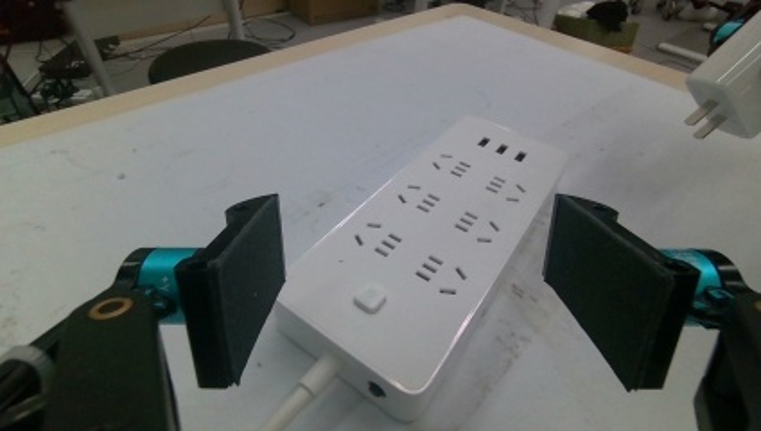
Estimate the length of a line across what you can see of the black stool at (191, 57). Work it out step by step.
Actual size ≈ 26.3 cm
Edge pixels: (150, 69), (252, 41)
Size in the image = √((252 − 150)² + (69 − 41)²) = 106 px
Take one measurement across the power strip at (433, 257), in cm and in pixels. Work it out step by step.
Actual size ≈ 8.4 cm
Edge pixels: (358, 210), (489, 292)
Size in the image = √((489 − 358)² + (292 − 210)²) = 155 px
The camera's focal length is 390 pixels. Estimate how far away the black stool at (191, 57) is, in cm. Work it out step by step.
Depth = focal length × actual size / size in the image = 390 × 26.3 / 106 = 96.8 cm
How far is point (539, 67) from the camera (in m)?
0.462
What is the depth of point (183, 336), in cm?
19.5
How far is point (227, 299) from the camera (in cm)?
7.2
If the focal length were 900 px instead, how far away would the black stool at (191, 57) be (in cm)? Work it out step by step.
Depth = focal length × actual size / size in the image = 900 × 26.3 / 106 = 223.3 cm
